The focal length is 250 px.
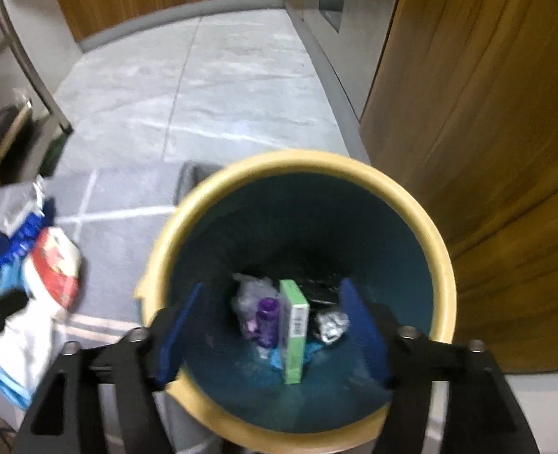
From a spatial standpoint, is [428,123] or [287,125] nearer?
[428,123]

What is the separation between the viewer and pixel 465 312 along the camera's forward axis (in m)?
0.21

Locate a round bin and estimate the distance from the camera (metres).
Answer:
(445, 273), 0.183 metres

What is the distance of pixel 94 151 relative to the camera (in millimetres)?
570

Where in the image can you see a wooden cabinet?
(501,112)

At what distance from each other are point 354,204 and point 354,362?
198 mm

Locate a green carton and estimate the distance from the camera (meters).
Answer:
[295, 331], 0.276 meters

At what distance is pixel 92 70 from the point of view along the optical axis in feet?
2.59

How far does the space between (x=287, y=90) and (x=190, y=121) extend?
28.6cm

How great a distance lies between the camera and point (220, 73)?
27.35 inches

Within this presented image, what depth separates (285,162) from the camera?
0.741ft

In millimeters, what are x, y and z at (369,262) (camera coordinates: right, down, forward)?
(111, 43, 294)

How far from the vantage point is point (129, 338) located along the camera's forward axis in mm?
70

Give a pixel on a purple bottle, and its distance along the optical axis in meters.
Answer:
(268,318), 0.330 meters

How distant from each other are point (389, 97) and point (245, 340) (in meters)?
0.43

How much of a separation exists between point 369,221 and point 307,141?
37.8 centimetres

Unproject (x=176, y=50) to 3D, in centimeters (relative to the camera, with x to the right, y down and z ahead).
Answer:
(-41.4, -71.1, 78.4)

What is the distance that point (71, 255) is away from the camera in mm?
192

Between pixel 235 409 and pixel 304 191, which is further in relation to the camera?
pixel 304 191

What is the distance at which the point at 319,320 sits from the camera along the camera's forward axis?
0.34 m

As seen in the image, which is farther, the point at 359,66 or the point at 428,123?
the point at 359,66
